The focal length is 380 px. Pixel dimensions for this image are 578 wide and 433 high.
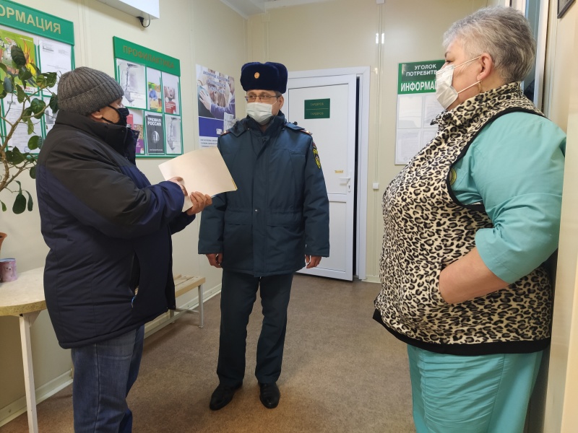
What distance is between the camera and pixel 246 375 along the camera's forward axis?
2.15m

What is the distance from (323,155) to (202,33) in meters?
1.55

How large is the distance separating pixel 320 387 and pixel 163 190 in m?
1.43

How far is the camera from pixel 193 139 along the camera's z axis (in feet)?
10.3

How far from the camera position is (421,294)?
0.89m

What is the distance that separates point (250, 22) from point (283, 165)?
283 centimetres

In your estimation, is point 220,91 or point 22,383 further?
point 220,91

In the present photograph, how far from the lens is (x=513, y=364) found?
85 cm

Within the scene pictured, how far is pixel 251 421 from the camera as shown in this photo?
177 cm

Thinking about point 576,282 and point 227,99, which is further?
point 227,99

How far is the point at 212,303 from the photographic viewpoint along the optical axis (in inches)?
129

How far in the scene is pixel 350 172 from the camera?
377 centimetres

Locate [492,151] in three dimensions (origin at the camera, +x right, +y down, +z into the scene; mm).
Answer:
(409, -130, 770)

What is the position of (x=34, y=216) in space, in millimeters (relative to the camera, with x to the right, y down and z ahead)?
(-1276, 2, 1921)

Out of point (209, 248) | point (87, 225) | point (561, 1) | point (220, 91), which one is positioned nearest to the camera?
point (561, 1)

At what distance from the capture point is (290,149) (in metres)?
1.83

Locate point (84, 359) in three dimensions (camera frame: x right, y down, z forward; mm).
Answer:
(-627, 441, 1178)

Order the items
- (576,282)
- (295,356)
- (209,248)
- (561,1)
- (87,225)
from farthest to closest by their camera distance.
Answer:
(295,356), (209,248), (87,225), (561,1), (576,282)

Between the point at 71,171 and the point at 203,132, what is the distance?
227 centimetres

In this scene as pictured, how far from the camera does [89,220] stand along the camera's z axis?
1077 millimetres

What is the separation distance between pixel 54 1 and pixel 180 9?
3.68ft

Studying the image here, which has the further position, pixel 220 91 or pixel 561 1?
pixel 220 91

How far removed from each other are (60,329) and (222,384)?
996 mm
